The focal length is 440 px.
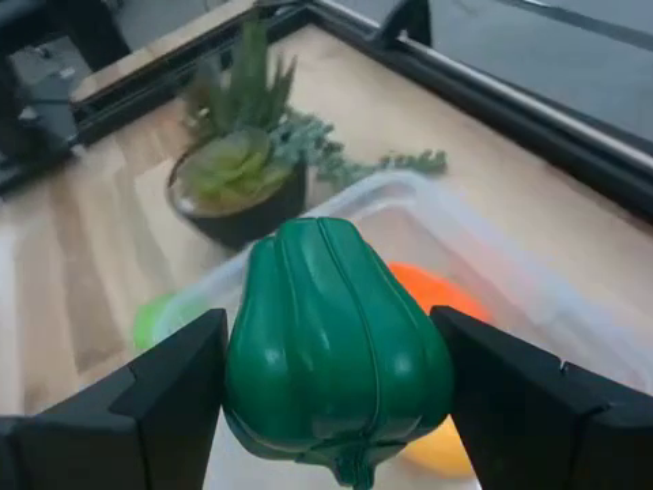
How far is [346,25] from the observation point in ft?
1.582

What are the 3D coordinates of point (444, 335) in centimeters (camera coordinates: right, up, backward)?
(2.6, -2.0, -10.0)

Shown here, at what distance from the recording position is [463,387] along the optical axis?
0.301 ft

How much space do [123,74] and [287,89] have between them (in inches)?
14.24

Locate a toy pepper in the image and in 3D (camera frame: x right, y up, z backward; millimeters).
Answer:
(336,346), at (2, -18, -80)

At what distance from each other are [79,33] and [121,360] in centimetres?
71.3

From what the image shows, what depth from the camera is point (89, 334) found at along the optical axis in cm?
31.5

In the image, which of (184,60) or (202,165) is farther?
(184,60)

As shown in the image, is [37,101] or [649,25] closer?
[37,101]

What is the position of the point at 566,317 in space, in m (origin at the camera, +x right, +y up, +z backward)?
(0.130, -0.040, -0.253)

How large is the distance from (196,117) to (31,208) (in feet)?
0.847

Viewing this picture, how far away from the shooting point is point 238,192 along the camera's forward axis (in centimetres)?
27.2

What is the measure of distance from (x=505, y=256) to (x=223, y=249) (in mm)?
198

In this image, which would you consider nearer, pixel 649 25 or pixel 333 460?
pixel 333 460

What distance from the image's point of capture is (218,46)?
0.529m

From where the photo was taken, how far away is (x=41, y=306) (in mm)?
344

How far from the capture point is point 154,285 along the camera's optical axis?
1.089 feet

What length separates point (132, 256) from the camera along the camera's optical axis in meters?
0.356
